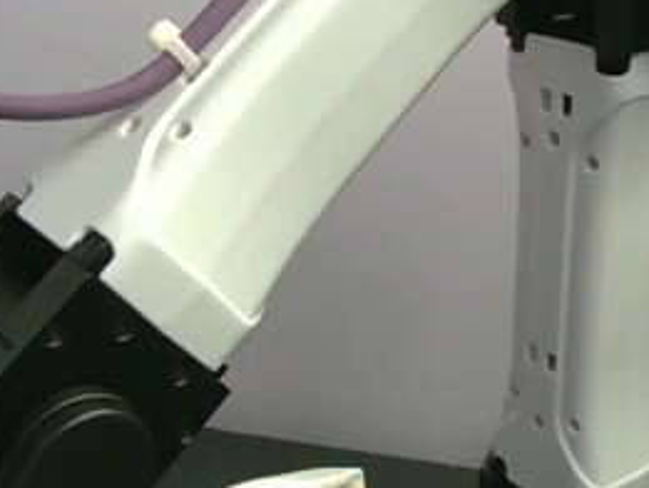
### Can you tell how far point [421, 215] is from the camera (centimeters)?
Looks like 78.0 centimeters.

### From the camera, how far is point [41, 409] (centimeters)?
The depth is 26.0 centimeters.

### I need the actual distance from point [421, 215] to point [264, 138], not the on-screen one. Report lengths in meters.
That's roughly 0.498 meters.

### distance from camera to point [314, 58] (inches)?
Maybe 11.5 inches.

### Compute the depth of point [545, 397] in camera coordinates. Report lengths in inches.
Depth: 16.8 inches.

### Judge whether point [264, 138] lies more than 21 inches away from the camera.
No.

